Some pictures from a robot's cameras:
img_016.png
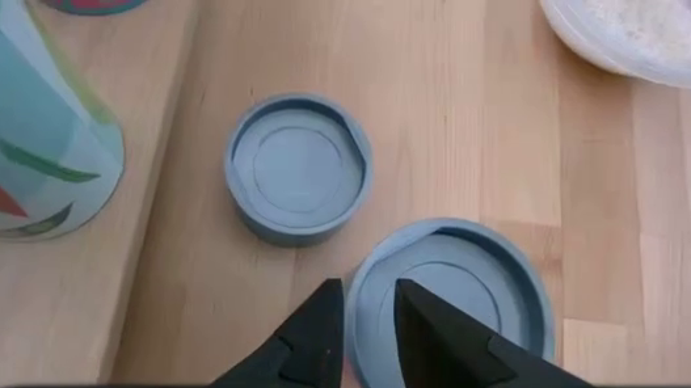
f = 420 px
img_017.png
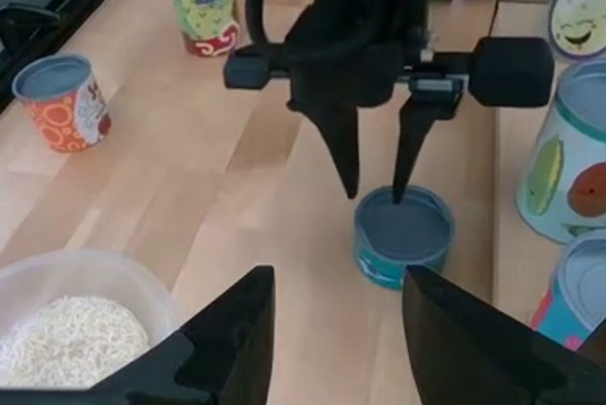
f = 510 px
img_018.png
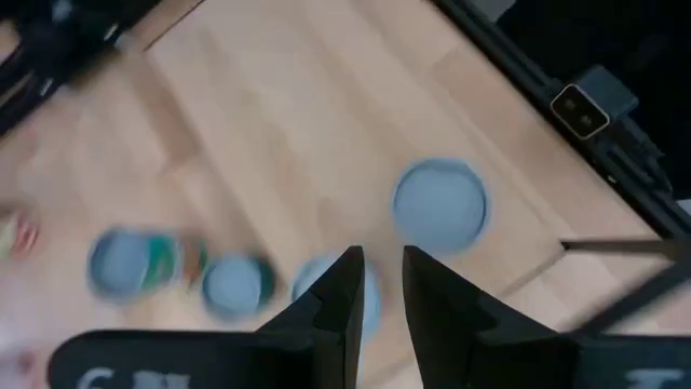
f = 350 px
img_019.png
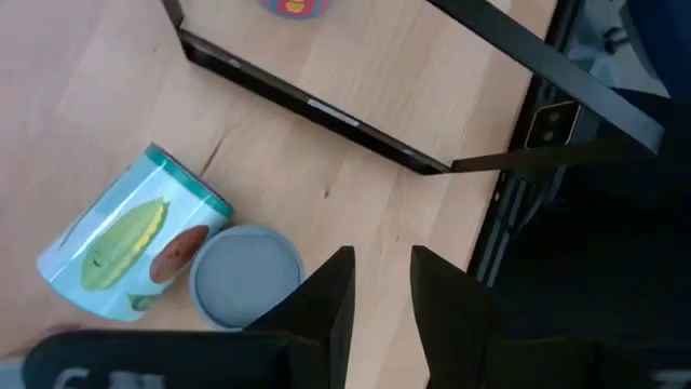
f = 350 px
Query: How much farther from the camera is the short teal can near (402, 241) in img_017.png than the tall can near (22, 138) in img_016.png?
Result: 0.227 metres
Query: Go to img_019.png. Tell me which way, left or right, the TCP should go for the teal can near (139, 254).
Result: left
